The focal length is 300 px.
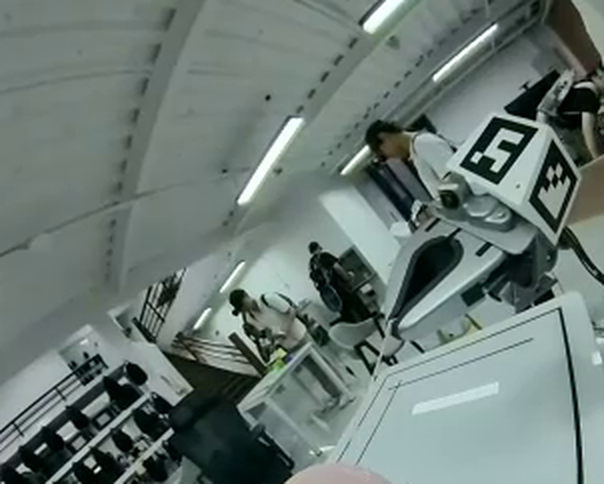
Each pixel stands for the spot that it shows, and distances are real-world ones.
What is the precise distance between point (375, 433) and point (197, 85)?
2631 millimetres

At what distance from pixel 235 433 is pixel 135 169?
213.6 cm

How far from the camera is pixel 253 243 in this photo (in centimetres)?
581.5

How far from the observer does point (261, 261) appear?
587.4 centimetres

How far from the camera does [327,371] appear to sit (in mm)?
2808

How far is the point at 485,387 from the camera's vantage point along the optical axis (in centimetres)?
44.9

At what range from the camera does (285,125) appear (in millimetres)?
2985

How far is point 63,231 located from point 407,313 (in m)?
2.642

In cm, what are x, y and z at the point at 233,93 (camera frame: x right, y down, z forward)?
(-60.8, -133.7, 274.3)

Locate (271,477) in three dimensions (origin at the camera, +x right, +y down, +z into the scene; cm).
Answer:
(-22.4, 136.9, 142.8)

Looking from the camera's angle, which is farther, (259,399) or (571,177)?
(259,399)

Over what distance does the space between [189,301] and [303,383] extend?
3103 millimetres

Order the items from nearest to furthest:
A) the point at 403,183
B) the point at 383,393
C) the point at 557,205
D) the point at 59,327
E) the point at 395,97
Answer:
the point at 557,205 → the point at 383,393 → the point at 59,327 → the point at 395,97 → the point at 403,183

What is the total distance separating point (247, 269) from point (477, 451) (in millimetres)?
5800

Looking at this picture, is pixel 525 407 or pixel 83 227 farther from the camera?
pixel 83 227

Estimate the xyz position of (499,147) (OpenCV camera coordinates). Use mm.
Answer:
(146, -82, 214)

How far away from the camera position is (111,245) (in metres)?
3.077

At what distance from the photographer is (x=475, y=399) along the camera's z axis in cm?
43.9

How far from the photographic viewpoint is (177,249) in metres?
4.356

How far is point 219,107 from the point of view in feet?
9.065

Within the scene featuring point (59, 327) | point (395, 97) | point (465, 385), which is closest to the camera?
point (465, 385)

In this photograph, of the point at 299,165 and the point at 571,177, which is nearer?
the point at 571,177

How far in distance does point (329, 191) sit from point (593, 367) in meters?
5.503
